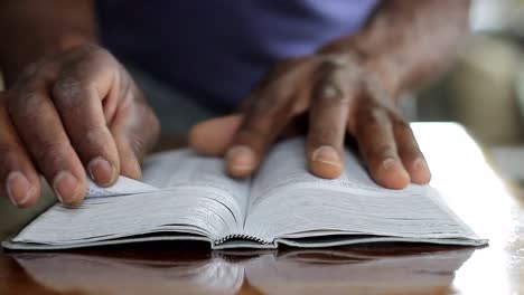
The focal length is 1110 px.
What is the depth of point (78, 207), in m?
0.686
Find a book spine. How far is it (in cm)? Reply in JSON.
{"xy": [241, 237], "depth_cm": 65.3}
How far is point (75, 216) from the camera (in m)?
0.674
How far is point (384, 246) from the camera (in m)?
0.648
